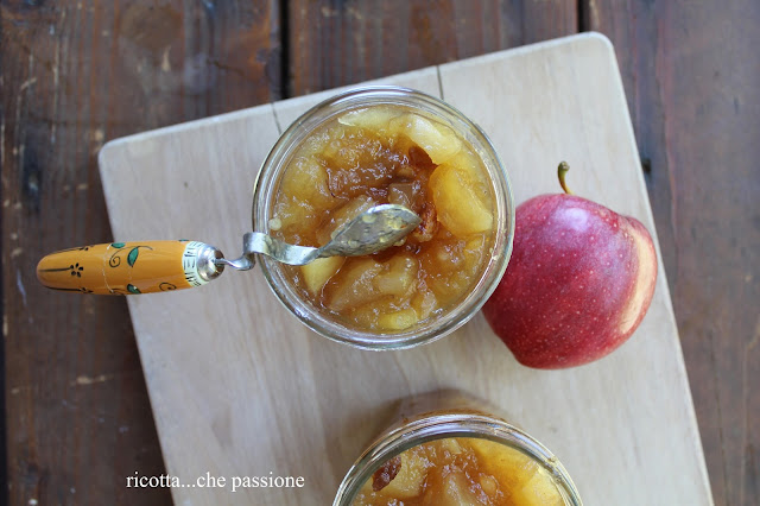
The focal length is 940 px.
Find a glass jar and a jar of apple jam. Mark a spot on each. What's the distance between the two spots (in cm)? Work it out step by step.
Glass jar: at (286, 158), depth: about 36.7 cm
Jar of apple jam: at (382, 172), depth: about 35.2 cm
Offset across the image: about 3.8 cm
Depth offset = 36.7 - 35.2 = 1.5 cm
Straight-line distance = sqrt(offset across the image^2 + depth offset^2) = sqrt(3.8^2 + 1.5^2) = 4.1 cm
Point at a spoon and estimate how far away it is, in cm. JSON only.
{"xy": [208, 258], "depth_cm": 34.3}
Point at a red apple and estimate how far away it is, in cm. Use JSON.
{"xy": [571, 282], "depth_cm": 37.8}
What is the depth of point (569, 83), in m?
0.414
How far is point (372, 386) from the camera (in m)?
0.415
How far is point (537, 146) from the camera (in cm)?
41.5
